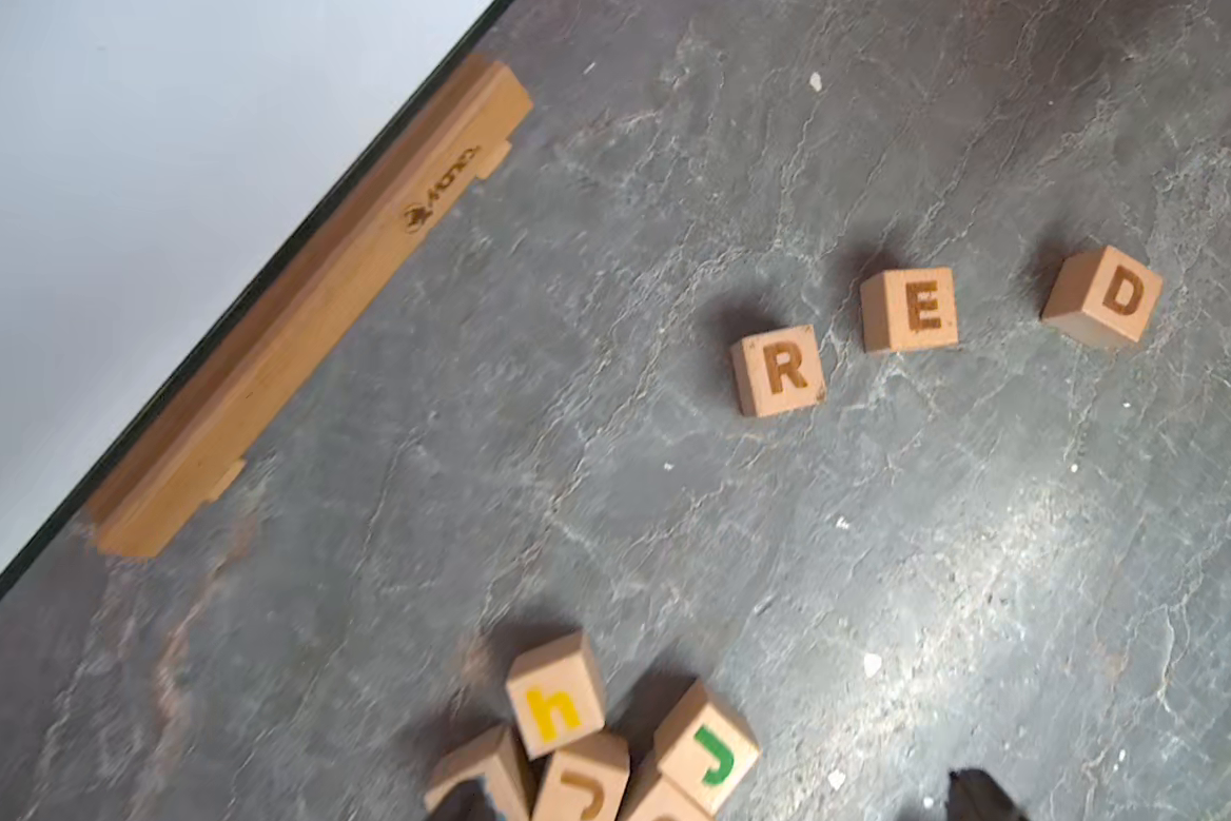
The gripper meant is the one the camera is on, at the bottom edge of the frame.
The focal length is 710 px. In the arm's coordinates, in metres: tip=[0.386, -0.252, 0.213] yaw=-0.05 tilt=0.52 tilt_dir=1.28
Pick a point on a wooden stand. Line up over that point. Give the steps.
Wooden stand: at (184, 458)
Going straight down, the gripper lands at: (656, 553)
Gap right in the image ≈ -0.149 m
Gap up in the image ≈ 0.040 m
Image right, in the arm's axes = (cos(yaw), sin(yaw)) = (cos(-0.05), sin(-0.05)) = (0.999, -0.050)
Image up, in the arm's axes = (-sin(yaw), cos(yaw)) = (0.050, 0.999)
Move = gap right × image right + gap up × image up = -0.149 × (0.999, -0.050) + 0.040 × (0.050, 0.999) = (-0.147, 0.047) m
New position = tip + move = (0.386, -0.252) + (-0.147, 0.047) = (0.239, -0.205) m
Length of the move = √((-0.147)² + 0.047²) = 0.154 m
Already lined up (within 0.02 m)? 0.154 ≥ 0.02, so no
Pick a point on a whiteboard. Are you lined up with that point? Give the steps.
Whiteboard: at (86, 11)
Going straight down, the gripper lands at: (656, 553)
Gap right in the image ≈ -0.136 m
Gap up in the image ≈ 0.137 m
Image right, in the arm's axes = (cos(yaw), sin(yaw)) = (cos(-0.05), sin(-0.05)) = (0.999, -0.050)
Image up, in the arm's axes = (-sin(yaw), cos(yaw)) = (0.050, 0.999)
Move = gap right × image right + gap up × image up = -0.136 × (0.999, -0.050) + 0.137 × (0.050, 0.999) = (-0.129, 0.144) m
New position = tip + move = (0.386, -0.252) + (-0.129, 0.144) = (0.257, -0.108) m
Length of the move = √((-0.129)² + 0.144²) = 0.193 m
Lined up (within 0.02 m)? 0.193 ≥ 0.02, so no
